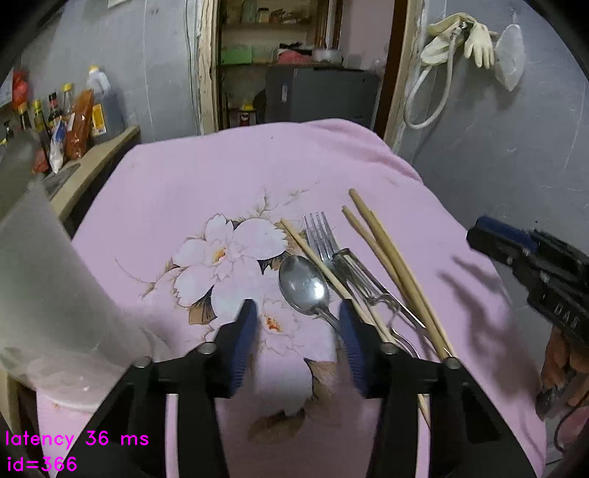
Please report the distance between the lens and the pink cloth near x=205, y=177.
Around 258 mm
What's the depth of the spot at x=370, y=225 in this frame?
Around 215 mm
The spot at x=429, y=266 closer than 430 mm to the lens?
Yes
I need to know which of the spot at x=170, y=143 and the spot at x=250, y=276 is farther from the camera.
The spot at x=170, y=143
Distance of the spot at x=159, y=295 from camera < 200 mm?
Yes
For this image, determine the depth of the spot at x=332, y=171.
Around 285 mm
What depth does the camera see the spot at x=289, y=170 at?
Around 278 mm
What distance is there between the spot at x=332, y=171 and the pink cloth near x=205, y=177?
Around 164 mm
